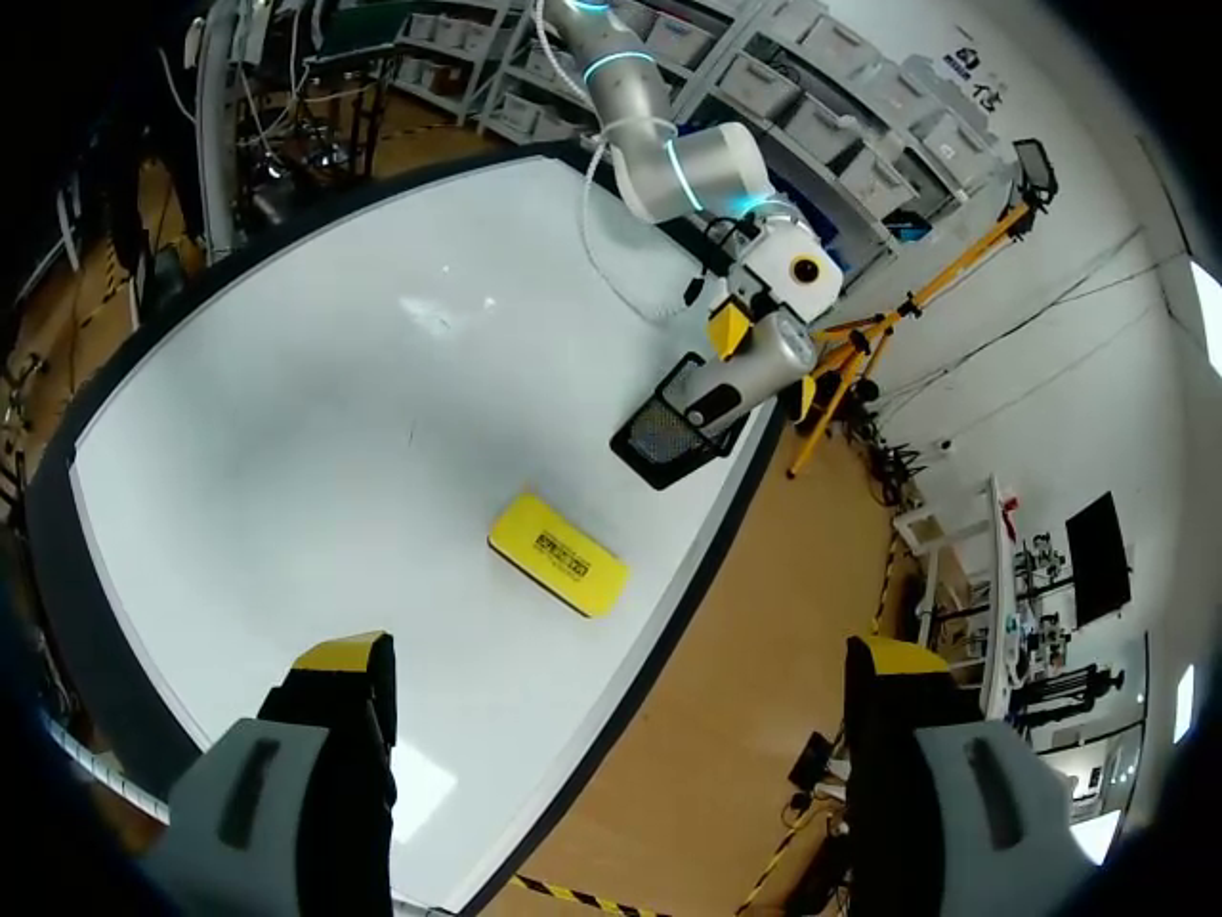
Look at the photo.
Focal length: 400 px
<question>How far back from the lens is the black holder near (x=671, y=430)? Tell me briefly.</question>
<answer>Roughly 329 millimetres.</answer>
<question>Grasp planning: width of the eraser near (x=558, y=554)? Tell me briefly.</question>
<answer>Around 52 millimetres across.</answer>
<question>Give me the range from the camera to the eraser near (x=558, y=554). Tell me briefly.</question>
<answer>298 millimetres or so.</answer>
